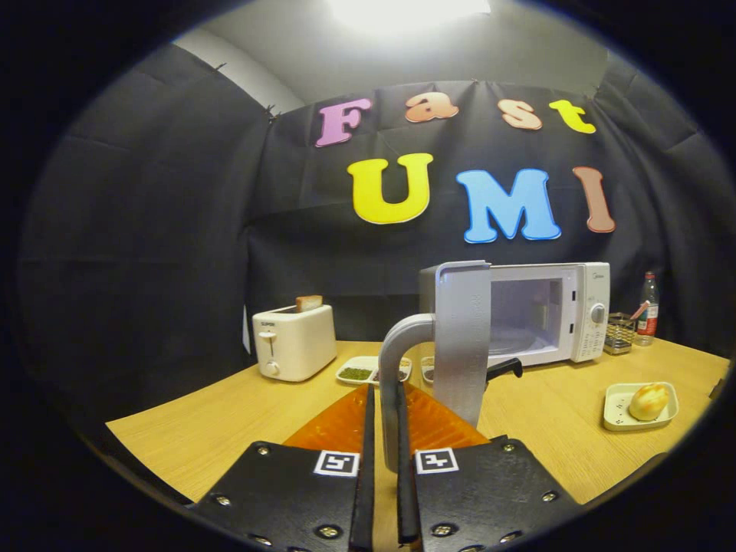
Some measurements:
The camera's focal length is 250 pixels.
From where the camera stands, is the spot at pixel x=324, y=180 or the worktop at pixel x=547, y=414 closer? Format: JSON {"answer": "worktop at pixel x=547, y=414"}
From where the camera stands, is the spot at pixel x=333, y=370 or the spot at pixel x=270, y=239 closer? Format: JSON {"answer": "spot at pixel x=333, y=370"}
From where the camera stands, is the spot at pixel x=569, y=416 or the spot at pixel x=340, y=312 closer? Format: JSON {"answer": "spot at pixel x=569, y=416"}
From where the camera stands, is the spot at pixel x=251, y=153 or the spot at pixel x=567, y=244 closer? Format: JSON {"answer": "spot at pixel x=567, y=244"}
